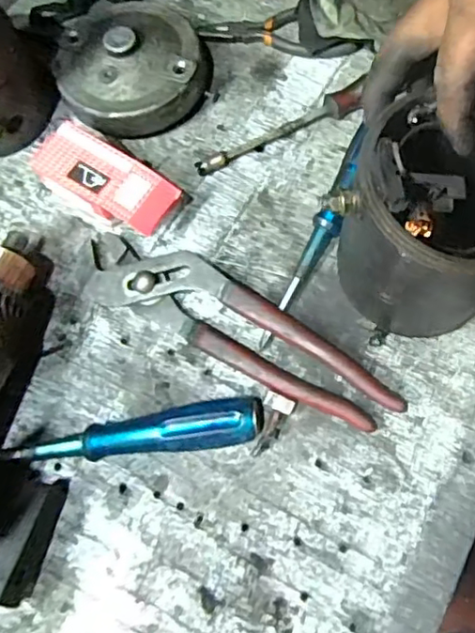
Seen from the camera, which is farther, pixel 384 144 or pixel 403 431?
pixel 403 431

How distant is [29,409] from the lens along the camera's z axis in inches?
16.95

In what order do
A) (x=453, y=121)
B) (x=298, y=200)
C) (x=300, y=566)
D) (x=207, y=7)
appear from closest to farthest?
(x=453, y=121)
(x=300, y=566)
(x=298, y=200)
(x=207, y=7)

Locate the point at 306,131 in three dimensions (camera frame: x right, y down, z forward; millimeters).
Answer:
(54, -147, 463)

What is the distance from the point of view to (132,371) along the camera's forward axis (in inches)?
16.96

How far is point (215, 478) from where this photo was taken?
0.41 meters

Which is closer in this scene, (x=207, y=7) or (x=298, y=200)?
(x=298, y=200)

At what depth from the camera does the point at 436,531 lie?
39.2 cm

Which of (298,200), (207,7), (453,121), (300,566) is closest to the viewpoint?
(453,121)

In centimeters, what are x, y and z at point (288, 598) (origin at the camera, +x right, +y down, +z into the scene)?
(3.3, 16.1, 39.3)

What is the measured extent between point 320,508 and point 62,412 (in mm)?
176

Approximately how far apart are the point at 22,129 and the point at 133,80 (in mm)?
92

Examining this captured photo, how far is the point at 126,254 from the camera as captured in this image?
0.44 metres

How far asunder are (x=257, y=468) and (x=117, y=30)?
320 millimetres

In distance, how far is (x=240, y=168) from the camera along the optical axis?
0.46 m

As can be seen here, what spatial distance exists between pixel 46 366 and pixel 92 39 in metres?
0.24

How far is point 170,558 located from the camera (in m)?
0.40

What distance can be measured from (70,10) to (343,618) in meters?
0.49

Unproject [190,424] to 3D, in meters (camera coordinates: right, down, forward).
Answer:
(-0.027, 0.063, 0.397)

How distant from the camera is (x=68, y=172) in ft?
1.39

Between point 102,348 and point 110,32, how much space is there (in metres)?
0.23

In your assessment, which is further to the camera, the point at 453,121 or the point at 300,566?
the point at 300,566

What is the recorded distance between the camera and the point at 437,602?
0.39 m
